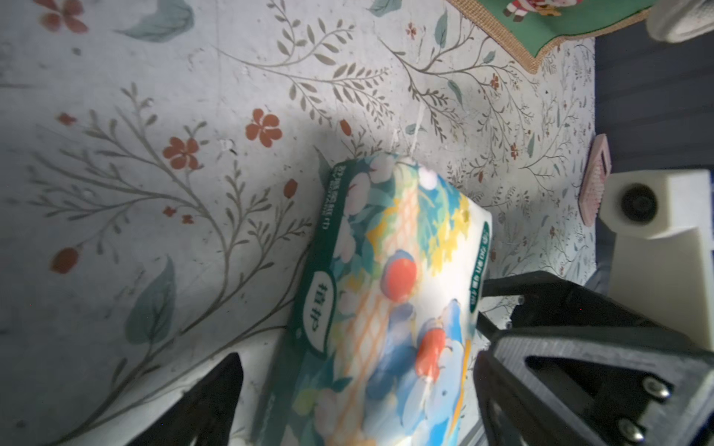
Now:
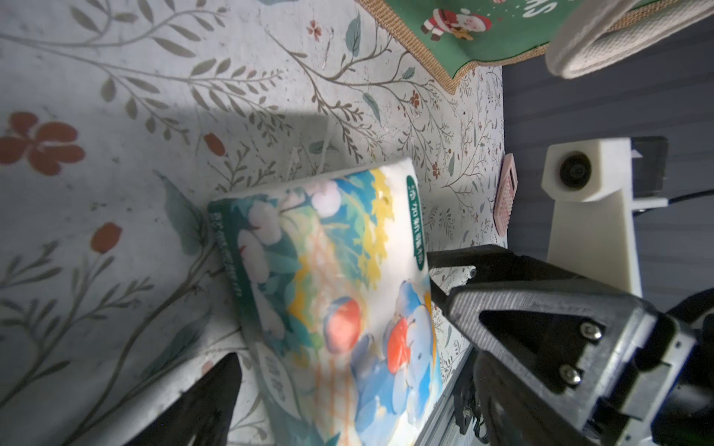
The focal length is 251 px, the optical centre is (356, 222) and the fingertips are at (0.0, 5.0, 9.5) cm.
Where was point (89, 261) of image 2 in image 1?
[282, 202]
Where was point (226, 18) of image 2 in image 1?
[353, 32]
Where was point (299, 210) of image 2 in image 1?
[408, 168]
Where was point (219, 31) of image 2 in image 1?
[349, 42]
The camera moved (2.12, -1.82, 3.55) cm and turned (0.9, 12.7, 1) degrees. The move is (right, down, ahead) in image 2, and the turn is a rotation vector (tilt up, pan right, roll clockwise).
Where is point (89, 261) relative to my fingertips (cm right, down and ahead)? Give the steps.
Same point in image 1: (282, 202)
Lens distortion: small
Corrected for the turn = (282, 202) rotated by (-0.9, -12.7, -1) degrees = (216, 206)
Shift in x = 216 − 89 = 127 px
Pixels from centre = 216 − 356 = -140 px
Depth = (focal length × move right − pixels from centre × move ahead) ÷ shift = (251 × 2.12 − (-140) × 3.55) ÷ 127 = (532.12 − (-497)) ÷ 127 = 1029.12 ÷ 127 = 8.1 cm
Right of the camera = (x − centre x) × depth ÷ focal length = (89 − 356) × 8.1 ÷ 251 = -8.6 cm
Down from the camera = (y − centre y) × depth ÷ focal length = (261 − 222) × 8.1 ÷ 251 = 1.3 cm
From the fingertips = (right, down, depth) − fingertips = (-8.6, 1.3, 8.1) − (0.0, 5.0, 9.5) = (-8.6, -3.7, -1.4) cm
Would closing now pinch that exact spot? no
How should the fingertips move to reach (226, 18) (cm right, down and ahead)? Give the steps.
Same point in image 1: (353, 32)
Lens distortion: small
Corrected for the turn = (353, 32) rotated by (-0.9, -12.7, -1) degrees = (293, 33)
Shift in x = 293 − 226 = 67 px
Pixels from centre = 293 − 356 = -63 px
Depth = (focal length × move right − pixels from centre × move ahead) ÷ shift = (251 × 2.12 − (-63) × 3.55) ÷ 67 = (532.12 − (-223.65)) ÷ 67 = 755.77 ÷ 67 = 11.3 cm
Right of the camera ≈ -5.9 cm
Down from the camera ≈ -8.6 cm
From the fingertips = (right, down, depth) − fingertips = (-5.9, -8.6, 11.3) − (0.0, 5.0, 9.5) = (-5.9, -13.6, 1.8) cm
Would closing now pinch that exact spot? no
